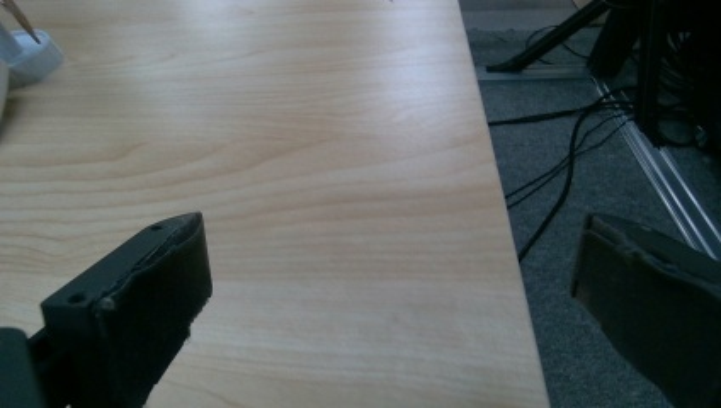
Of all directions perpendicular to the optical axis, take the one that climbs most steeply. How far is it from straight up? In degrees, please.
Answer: 52
